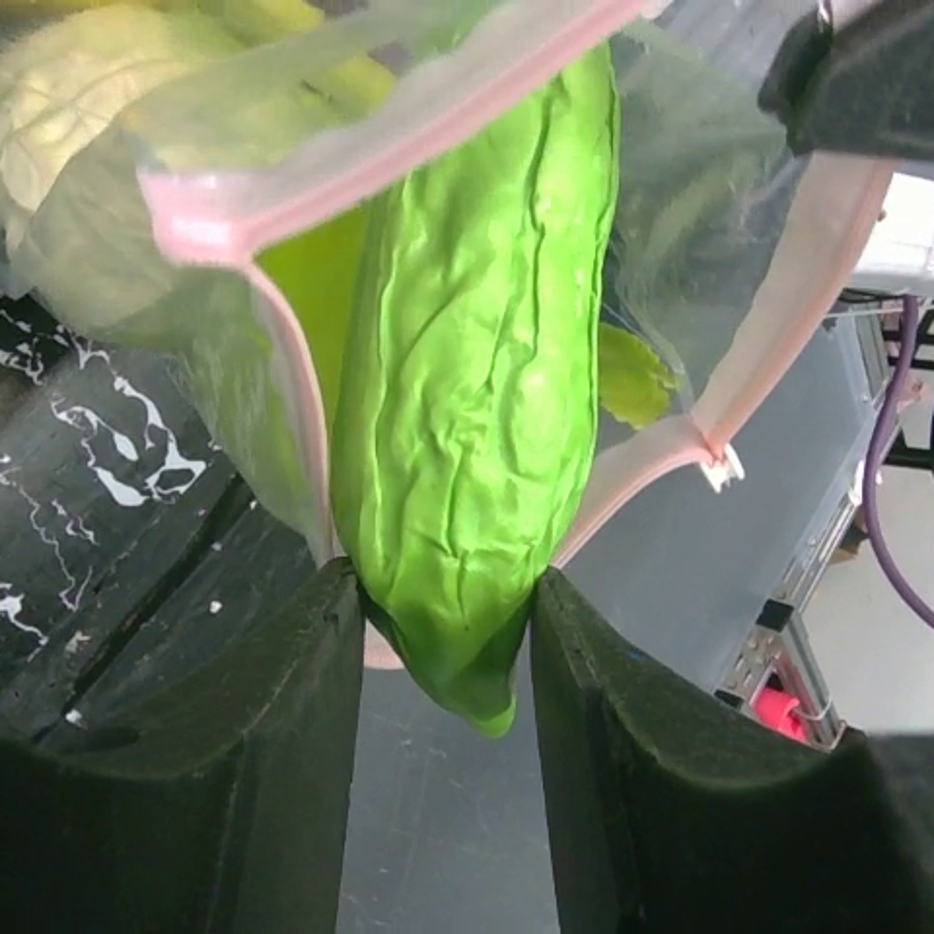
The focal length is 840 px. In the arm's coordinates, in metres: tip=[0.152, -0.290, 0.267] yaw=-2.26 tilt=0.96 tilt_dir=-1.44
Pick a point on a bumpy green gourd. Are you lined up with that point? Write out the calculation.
Bumpy green gourd: at (469, 380)
Spot straight below the gripper: (1, 414)
Offset right in the image ~ -0.011 m, ignoring height (the point only appears right of the landing spot because of the viewpoint)
Offset up in the image ~ 0.037 m
Image right, in the arm's axes = (cos(yaw), sin(yaw)) = (cos(-2.26), sin(-2.26)) = (-0.636, -0.772)
Image up, in the arm's axes = (-sin(yaw), cos(yaw)) = (0.772, -0.636)
Move = offset right * image right + offset up * image up = -0.011 * (-0.636, -0.772) + 0.037 * (0.772, -0.636) = (0.036, -0.015) m
Goal = tip + move = (0.152, -0.290) + (0.036, -0.015) = (0.188, -0.305) m
Distance to move = sqrt(0.036**2 + (-0.015)**2) = 0.039 m
Lined up (within 0.02 m)? 0.039 >= 0.02, so no
